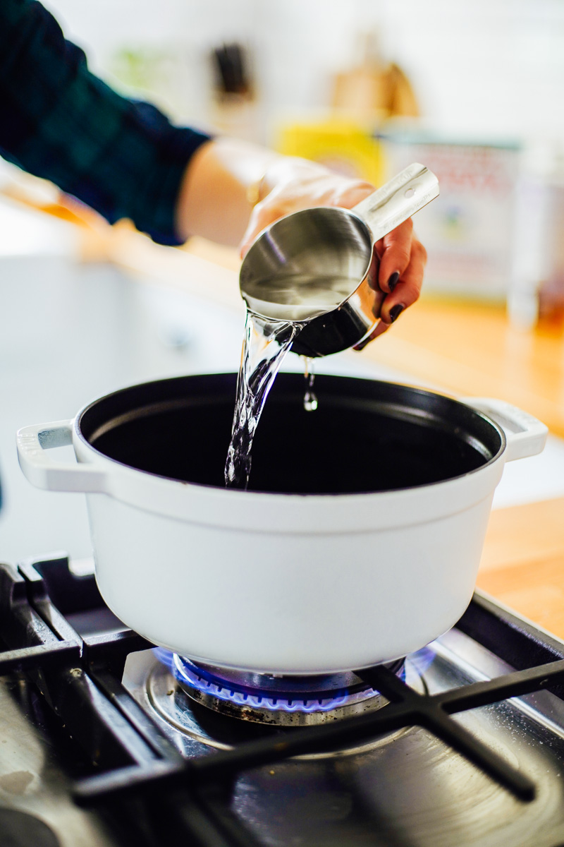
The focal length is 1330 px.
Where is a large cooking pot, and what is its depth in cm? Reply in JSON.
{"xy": [297, 526], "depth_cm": 66.3}
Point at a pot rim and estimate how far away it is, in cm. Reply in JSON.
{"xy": [292, 505], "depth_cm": 65.7}
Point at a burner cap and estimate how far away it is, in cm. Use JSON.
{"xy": [278, 693], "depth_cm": 76.3}
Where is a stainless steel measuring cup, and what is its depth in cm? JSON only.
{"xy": [330, 264], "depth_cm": 84.2}
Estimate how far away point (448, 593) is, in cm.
72.4
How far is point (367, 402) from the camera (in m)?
0.87
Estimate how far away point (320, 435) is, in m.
0.89
